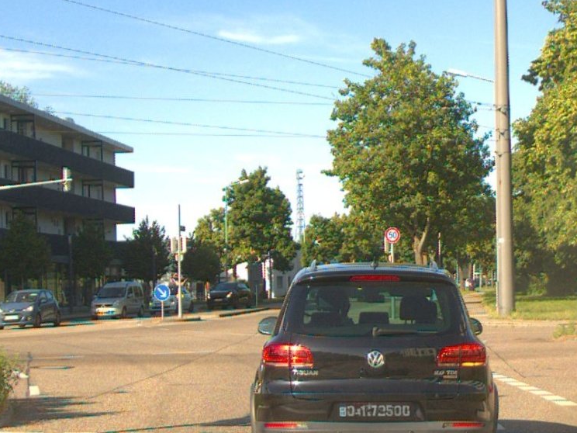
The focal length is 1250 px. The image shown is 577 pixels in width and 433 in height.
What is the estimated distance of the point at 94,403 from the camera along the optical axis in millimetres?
16043

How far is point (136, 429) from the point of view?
43.6 ft

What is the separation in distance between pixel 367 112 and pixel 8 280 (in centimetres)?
2891

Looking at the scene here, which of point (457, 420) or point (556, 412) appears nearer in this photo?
point (457, 420)

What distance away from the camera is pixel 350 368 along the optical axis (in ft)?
27.7

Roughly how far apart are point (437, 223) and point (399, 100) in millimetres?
6151

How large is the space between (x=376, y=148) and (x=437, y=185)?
10.9ft

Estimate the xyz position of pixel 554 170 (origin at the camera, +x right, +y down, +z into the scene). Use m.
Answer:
(9.14, -1.53, 42.56)

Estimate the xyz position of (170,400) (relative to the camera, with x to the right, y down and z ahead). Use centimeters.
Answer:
(-153, 229, 1641)

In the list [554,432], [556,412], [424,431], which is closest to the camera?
[424,431]

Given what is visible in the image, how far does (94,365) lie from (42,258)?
46506 millimetres

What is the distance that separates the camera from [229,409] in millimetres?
15290

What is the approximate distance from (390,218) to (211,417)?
152 feet

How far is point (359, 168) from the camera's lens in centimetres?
5889

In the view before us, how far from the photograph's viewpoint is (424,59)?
60.3 m

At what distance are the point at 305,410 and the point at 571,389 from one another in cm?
988

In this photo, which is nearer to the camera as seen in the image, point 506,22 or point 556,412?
point 556,412

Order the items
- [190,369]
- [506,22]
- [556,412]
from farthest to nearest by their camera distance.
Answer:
[506,22] > [190,369] > [556,412]

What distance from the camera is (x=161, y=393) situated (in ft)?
56.7

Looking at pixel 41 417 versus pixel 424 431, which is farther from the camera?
pixel 41 417

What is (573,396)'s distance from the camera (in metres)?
16.2

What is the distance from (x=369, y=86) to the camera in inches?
2388

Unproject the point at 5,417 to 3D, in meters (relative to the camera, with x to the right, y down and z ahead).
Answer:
(-3.06, 2.09, 13.86)
